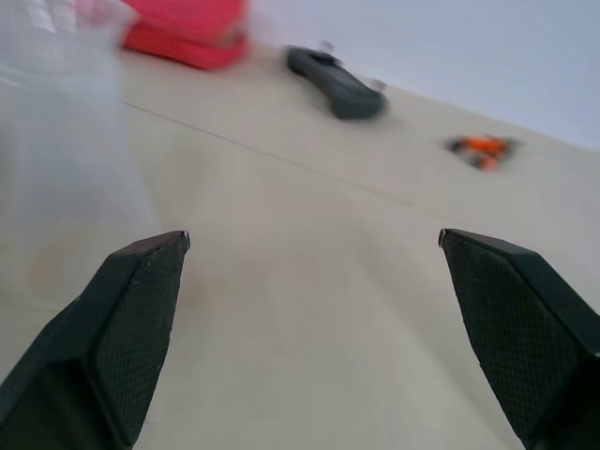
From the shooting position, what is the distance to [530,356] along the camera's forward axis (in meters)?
0.066

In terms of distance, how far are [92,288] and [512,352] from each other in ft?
0.260

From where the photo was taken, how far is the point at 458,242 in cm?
9.4

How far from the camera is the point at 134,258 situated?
0.074 m

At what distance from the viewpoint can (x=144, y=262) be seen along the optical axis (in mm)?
74

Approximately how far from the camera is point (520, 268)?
71mm

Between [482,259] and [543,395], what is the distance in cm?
2.9

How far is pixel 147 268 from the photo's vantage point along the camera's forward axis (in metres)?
0.074

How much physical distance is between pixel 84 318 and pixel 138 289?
1.1 cm

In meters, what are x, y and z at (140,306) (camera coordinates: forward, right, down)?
(0.070, -0.029, 0.015)

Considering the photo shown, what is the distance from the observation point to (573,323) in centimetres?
5.9

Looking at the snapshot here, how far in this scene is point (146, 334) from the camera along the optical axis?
0.072 meters

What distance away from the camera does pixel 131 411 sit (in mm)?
66

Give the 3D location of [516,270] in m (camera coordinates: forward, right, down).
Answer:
(0.071, 0.043, 0.009)

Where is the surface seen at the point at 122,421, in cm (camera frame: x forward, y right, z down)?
(6.4, -3.0, 3.4)
